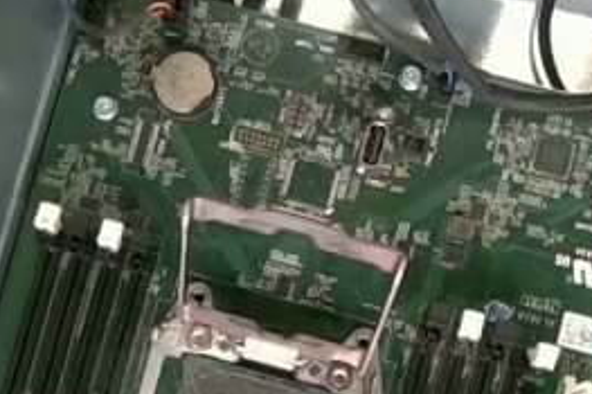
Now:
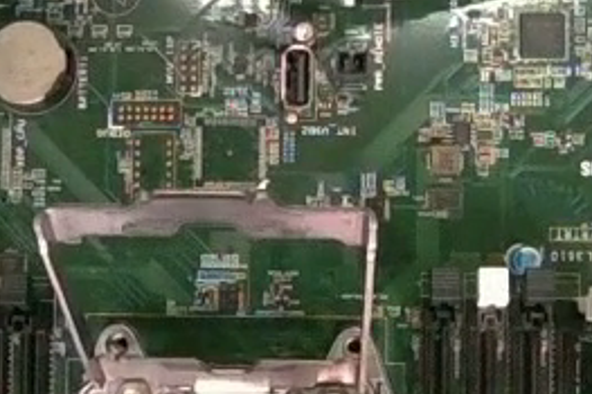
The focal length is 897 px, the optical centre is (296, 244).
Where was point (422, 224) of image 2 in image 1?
[433, 268]
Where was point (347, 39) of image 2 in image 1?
[414, 124]
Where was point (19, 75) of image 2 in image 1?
[177, 89]
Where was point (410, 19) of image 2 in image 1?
[463, 122]
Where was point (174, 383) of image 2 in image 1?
[231, 335]
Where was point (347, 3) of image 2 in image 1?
[421, 98]
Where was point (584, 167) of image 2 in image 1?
[558, 258]
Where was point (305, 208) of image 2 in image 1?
[354, 236]
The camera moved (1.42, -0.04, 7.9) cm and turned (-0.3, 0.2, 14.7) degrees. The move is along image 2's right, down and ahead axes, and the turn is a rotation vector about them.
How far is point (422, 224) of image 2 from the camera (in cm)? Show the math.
In image 1: (433, 268)
Lens distortion: small
Corrected for the turn = (433, 268) rotated by (0.3, -0.2, -14.7) degrees = (431, 228)
Parallax in x = 431 - 422 = 9 px, too small to triangulate
Depth: about 21.1 cm
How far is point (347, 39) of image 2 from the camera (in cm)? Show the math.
In image 1: (414, 124)
Lens distortion: small
Corrected for the turn = (414, 124) rotated by (0.3, -0.2, -14.7) degrees = (376, 94)
Parallax in y = 94 - 39 = 55 px
Pixels from centre = 94 - 244 = -150 px
Depth = (focal length * move down - pixels from centre * move ahead) / parallax = (897 * (-0.04) - (-150) * 7.9) / 55 = (-35.88 - (-1185)) / 55 = 1149.12 / 55 = 20.9 cm
